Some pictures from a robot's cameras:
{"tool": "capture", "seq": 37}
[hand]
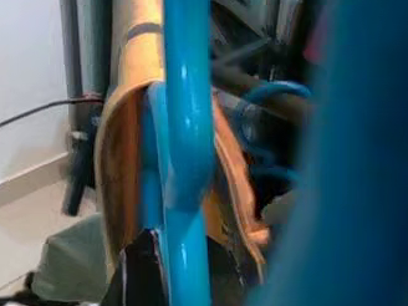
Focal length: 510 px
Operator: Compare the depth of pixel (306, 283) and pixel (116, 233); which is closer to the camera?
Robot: Pixel (306, 283)
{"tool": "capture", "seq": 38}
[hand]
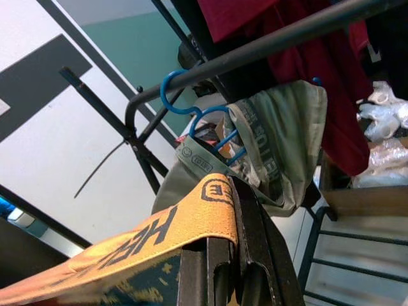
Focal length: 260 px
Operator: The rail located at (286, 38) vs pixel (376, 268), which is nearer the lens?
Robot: The rail located at (286, 38)
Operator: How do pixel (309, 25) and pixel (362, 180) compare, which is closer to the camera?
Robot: Pixel (309, 25)
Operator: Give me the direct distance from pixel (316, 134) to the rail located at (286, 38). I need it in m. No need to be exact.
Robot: ~0.21 m
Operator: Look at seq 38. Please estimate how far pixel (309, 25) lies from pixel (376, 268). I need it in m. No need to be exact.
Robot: ~0.87 m
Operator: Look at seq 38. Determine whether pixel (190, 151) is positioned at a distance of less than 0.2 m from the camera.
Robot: No
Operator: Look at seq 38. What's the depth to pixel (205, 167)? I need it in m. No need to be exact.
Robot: ~0.35 m
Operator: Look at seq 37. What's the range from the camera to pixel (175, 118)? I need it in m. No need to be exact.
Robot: ~0.07 m
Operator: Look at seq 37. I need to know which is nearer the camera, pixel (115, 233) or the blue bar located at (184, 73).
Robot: The blue bar located at (184, 73)
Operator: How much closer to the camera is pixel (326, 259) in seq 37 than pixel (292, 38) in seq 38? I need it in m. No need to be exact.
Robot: 0.17 m
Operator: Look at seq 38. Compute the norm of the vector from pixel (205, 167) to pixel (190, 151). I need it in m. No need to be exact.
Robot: ~0.03 m
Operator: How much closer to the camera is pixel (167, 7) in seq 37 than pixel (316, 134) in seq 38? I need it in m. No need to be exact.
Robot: 0.33 m
